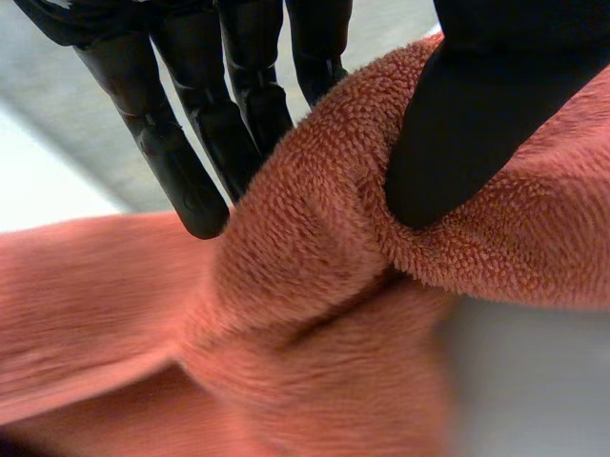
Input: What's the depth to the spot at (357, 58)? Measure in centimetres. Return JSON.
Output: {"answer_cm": 51.8}
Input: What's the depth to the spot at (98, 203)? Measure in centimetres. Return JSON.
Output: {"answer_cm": 46.7}
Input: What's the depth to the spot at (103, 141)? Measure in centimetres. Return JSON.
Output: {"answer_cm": 50.1}
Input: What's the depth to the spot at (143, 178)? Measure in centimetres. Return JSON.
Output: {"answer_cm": 52.4}
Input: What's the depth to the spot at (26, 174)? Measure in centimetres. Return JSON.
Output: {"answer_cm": 43.2}
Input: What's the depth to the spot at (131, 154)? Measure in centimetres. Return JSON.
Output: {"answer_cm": 51.4}
